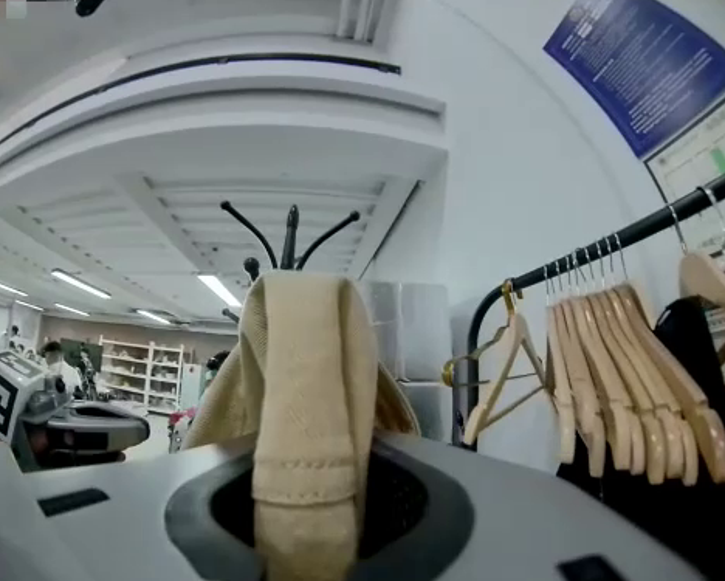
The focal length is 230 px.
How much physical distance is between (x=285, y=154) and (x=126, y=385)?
301.04 inches

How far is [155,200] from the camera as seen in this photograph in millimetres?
1413

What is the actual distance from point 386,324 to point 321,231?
5.418 feet

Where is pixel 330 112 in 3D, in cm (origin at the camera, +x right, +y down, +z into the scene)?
(-12.5, -84.8, 96.9)

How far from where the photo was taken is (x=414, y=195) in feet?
4.704

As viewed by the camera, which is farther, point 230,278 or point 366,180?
point 230,278

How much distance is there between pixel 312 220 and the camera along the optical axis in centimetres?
202.0

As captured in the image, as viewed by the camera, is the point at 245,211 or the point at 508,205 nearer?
the point at 508,205

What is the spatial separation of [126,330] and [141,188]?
6280 millimetres

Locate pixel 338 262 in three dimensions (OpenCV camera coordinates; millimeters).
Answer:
(-290, -344, 2858)

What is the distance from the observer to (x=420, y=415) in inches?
27.00

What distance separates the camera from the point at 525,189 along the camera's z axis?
2.052 feet

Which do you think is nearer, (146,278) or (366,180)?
(366,180)

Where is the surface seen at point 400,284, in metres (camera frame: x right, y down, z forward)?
(0.134, -0.022, 0.828)

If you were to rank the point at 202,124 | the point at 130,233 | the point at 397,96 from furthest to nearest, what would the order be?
1. the point at 130,233
2. the point at 397,96
3. the point at 202,124

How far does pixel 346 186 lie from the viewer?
164.5 centimetres

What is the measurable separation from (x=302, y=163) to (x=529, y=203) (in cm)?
101.4

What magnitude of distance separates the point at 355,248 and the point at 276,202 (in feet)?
3.412

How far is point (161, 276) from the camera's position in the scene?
2.827 metres

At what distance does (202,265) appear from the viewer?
239.3cm

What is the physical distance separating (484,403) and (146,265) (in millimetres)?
3942

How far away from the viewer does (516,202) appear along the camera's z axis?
666mm

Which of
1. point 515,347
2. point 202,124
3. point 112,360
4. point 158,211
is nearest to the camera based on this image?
point 515,347
